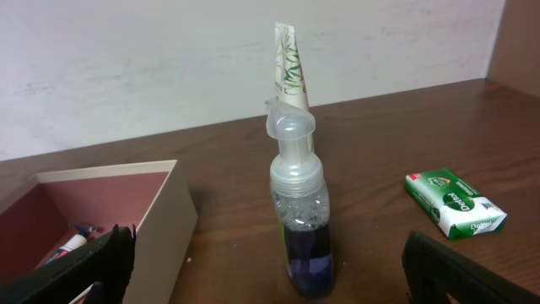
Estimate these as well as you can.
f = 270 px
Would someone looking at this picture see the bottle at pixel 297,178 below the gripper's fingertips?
No
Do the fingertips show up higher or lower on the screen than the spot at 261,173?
Lower
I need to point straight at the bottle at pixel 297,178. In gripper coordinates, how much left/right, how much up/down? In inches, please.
0.8 inches right; 1.0 inches down
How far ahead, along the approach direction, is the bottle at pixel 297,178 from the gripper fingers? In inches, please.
3.8 inches
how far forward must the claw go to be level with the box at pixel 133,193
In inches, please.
8.9 inches
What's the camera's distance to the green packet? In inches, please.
10.7 inches
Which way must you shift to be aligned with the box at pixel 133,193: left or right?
Left
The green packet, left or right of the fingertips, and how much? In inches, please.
7.8 inches right
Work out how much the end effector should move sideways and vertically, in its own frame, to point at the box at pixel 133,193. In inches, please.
6.9 inches left; 5.0 inches down
